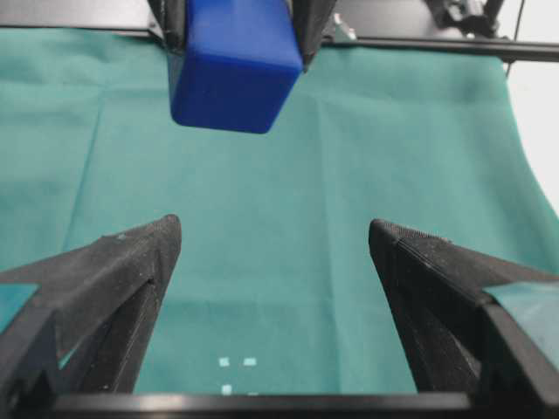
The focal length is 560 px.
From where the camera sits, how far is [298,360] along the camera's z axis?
1.477 feet

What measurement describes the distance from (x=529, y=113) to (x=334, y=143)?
0.797 ft

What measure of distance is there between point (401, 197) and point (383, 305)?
0.13m

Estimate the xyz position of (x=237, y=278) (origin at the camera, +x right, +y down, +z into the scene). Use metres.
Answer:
(-0.029, 0.065, 0.492)

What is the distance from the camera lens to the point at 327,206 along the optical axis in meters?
0.55

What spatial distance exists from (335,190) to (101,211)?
22.9cm

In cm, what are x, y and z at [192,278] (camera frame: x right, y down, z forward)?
(-6.8, 6.4, 49.0)

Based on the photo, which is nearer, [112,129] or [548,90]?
[112,129]

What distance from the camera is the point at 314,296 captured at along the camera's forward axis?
48.6cm

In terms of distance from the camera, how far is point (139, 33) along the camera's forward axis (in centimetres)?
67.9

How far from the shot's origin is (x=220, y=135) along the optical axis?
1.952ft

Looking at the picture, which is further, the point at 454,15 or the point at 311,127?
the point at 454,15

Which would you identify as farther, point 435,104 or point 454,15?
point 454,15

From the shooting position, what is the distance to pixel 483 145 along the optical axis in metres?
0.61

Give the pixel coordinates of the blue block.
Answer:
(234, 64)

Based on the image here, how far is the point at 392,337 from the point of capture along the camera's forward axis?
46.7cm

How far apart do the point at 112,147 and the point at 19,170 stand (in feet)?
0.30

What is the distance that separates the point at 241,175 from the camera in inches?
22.22
